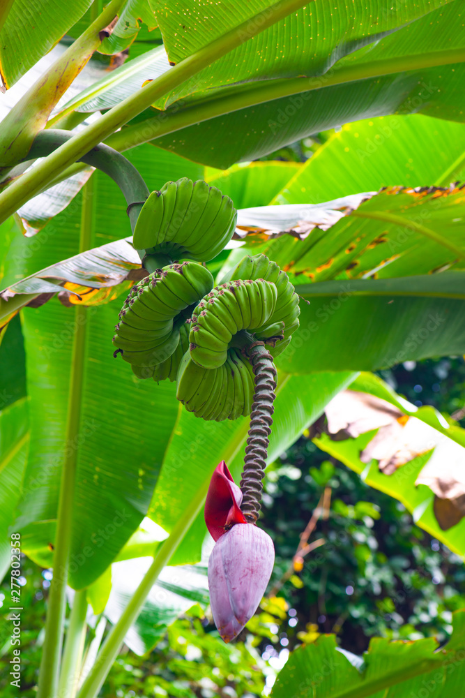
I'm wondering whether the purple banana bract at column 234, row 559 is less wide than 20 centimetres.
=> yes
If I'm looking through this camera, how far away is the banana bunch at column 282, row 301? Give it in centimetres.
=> The depth is 146.3 centimetres.
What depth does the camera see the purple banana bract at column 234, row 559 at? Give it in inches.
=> That's 46.5 inches.
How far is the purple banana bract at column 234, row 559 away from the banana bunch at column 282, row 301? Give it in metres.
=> approx 0.500 metres
